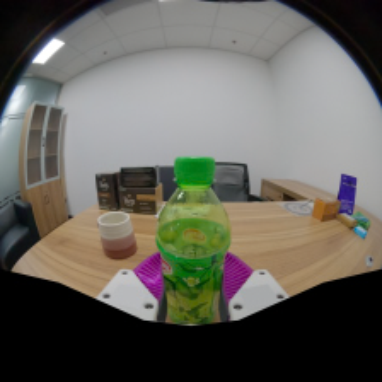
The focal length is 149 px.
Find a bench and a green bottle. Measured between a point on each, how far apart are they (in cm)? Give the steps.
Bench: at (282, 231), depth ≈ 37.7 cm
Green bottle: at (193, 239), depth ≈ 8.5 cm
Gap in the image plane ≈ 28.7 cm
Depth gap = 37.7 − 8.5 = 29.2 cm
Straight-line distance = √(gap in the image plane² + depth gap²) = √(28.7² + 29.2²) = 40.9 cm
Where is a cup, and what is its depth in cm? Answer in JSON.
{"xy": [116, 234], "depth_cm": 25.4}
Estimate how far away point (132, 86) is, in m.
1.407
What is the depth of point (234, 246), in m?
0.326
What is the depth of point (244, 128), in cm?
156.0
